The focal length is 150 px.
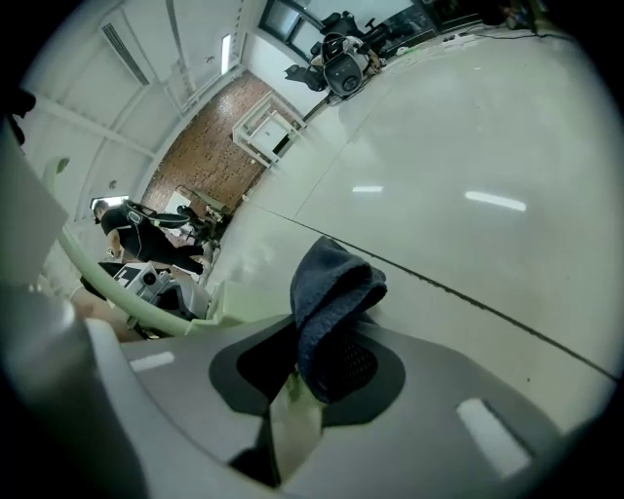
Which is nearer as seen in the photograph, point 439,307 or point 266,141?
point 439,307

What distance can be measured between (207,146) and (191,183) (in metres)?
0.996

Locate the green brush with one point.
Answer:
(229, 304)

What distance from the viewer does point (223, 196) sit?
3.337 metres

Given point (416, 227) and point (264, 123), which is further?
point (264, 123)

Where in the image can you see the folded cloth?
(332, 287)

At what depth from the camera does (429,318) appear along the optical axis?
0.089 m

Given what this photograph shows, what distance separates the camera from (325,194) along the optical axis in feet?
1.018

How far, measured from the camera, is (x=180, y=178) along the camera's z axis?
271.5 centimetres

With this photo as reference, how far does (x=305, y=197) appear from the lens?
0.385 m

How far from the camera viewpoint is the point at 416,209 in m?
0.140

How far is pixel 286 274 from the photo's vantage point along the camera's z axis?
0.276 m

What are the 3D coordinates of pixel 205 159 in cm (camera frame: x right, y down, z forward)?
(-263.5, -210.6, 284.0)

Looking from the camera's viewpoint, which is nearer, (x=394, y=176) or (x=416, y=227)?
(x=416, y=227)

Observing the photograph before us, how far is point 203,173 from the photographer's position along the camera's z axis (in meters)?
2.938

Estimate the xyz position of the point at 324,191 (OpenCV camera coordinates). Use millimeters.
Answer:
(26, -120, 319)

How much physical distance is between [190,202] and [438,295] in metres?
4.387

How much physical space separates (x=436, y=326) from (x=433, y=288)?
30 mm

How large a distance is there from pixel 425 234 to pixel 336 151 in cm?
38.1
